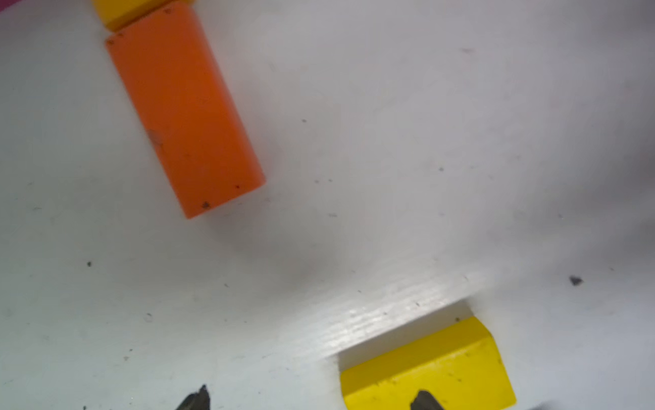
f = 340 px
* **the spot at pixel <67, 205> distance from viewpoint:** 130 mm
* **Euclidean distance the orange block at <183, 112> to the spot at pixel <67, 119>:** 52 mm
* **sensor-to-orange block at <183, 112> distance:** 112 mm
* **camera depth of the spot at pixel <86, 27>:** 120 mm
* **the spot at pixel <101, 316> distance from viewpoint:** 138 mm
